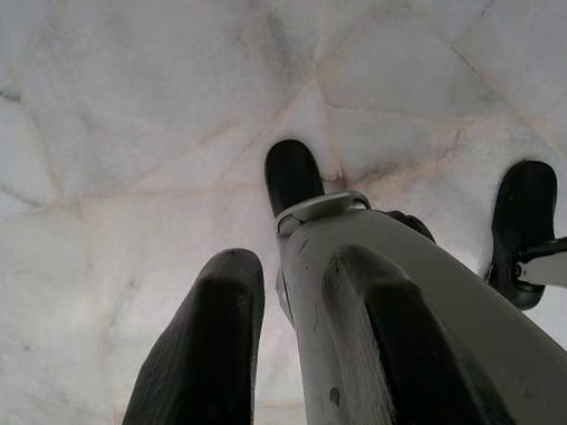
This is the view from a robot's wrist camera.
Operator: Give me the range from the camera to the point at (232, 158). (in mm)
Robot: ~633 mm
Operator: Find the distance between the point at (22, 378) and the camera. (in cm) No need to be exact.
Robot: ~68 cm
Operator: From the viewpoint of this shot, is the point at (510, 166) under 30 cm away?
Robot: No
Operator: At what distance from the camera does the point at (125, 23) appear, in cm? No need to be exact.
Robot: ~61 cm
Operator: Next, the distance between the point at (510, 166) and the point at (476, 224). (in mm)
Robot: ~90 mm
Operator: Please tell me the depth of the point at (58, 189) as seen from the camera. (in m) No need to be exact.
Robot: ~0.64 m
